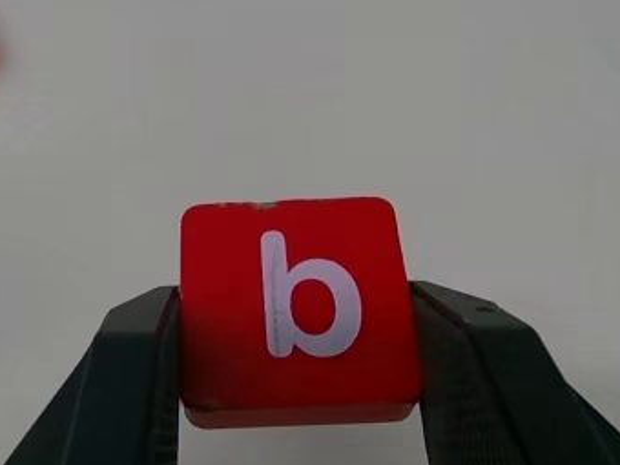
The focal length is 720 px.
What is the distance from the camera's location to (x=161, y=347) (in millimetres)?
76

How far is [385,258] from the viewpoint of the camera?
99 millimetres

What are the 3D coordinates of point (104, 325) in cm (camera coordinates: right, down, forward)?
(-2.4, 1.1, 8.1)

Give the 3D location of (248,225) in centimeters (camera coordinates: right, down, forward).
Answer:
(-0.9, -0.1, 9.9)

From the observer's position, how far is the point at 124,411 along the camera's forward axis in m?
0.07

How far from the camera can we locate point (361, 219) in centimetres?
10.1

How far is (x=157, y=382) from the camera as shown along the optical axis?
0.231 ft

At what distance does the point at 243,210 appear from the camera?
9.9 cm

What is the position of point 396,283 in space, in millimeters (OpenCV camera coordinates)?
(11, 7, 97)

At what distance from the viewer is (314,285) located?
9.6 centimetres

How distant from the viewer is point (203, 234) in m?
0.10

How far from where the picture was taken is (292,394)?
0.09 m
